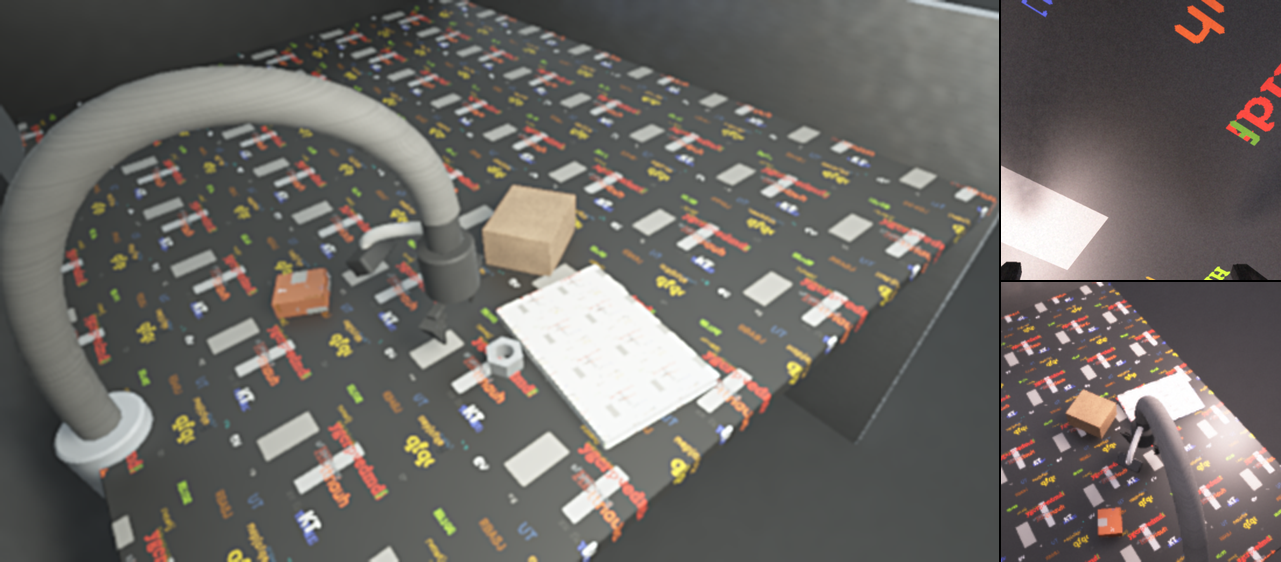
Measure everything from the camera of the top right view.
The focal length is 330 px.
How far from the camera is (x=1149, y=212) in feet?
0.395

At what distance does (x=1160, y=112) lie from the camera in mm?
104

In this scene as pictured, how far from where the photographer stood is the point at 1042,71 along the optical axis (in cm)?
9.3

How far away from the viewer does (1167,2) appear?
0.294 feet

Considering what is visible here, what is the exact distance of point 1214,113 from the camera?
106 mm

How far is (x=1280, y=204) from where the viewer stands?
12.5 cm

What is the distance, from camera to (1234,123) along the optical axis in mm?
108

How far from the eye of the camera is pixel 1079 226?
0.120 m

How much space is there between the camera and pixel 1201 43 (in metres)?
0.096
